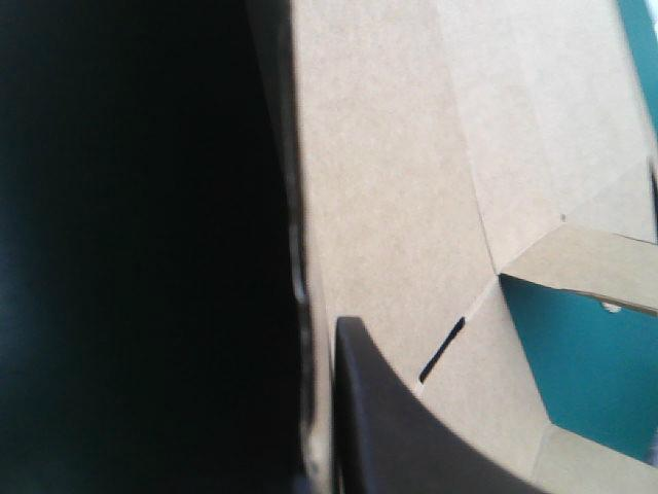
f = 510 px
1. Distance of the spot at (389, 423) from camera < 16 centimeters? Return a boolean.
true
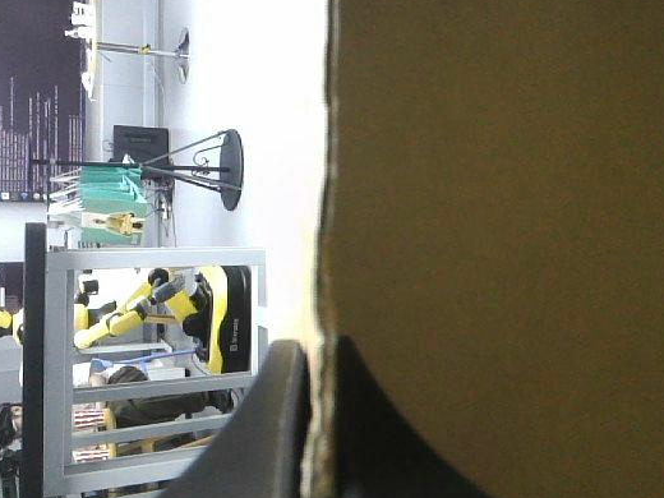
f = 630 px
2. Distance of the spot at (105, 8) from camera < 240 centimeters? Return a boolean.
false
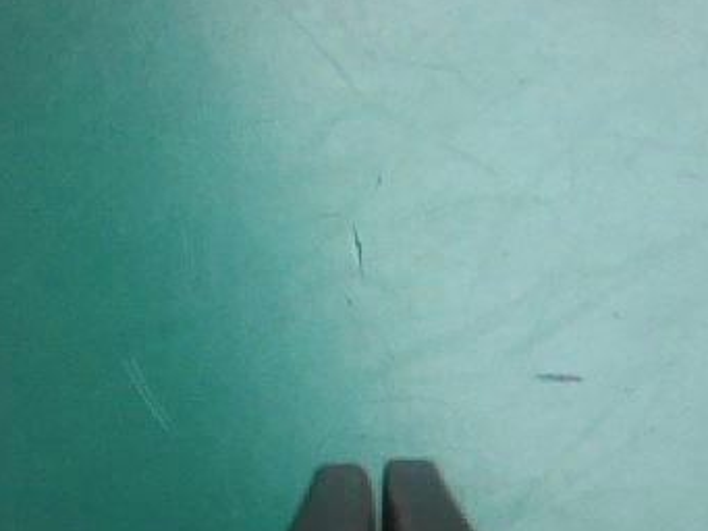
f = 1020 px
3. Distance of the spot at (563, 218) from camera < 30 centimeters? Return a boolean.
true
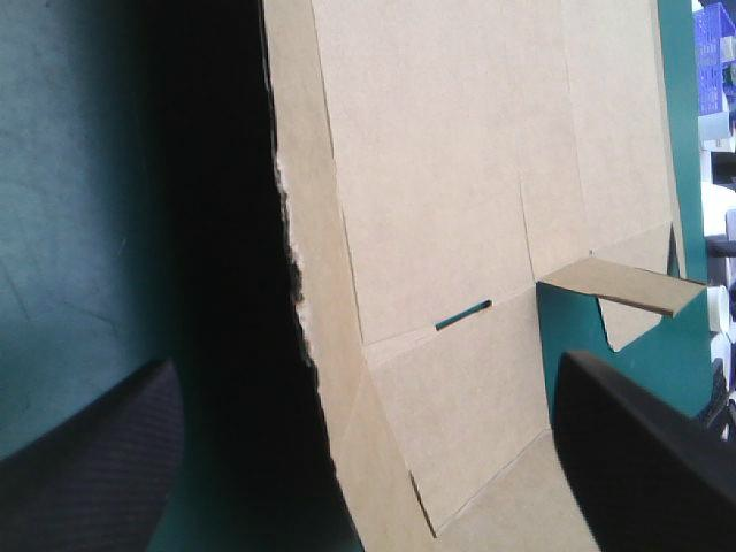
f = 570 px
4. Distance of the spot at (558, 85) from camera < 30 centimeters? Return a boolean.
false
